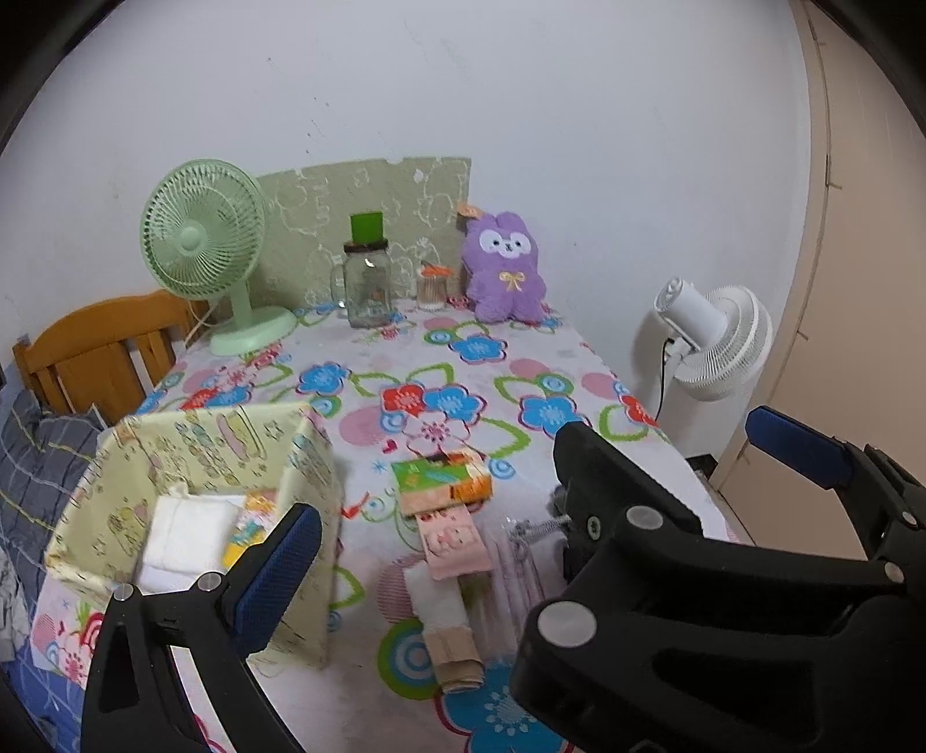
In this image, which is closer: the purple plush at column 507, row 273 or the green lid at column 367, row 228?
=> The green lid
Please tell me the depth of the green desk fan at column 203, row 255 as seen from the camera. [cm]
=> 36.1 cm
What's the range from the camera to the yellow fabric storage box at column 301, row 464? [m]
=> 0.190 m
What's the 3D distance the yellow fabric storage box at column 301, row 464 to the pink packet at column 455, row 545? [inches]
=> 4.5 in
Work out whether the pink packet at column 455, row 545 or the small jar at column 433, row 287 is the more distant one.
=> The small jar
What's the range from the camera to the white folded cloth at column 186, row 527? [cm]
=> 20.0 cm
